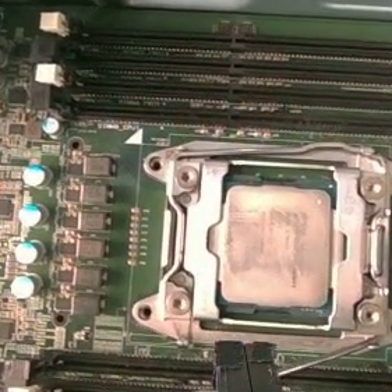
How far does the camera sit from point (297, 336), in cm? roughly 20.7 centimetres
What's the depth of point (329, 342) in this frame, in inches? roughly 8.1 inches
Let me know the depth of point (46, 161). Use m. roughly 0.216 metres
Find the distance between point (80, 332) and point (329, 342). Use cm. roughly 9.2 centimetres
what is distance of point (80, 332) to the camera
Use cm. roughly 21.2 centimetres
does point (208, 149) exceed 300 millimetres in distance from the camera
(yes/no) no
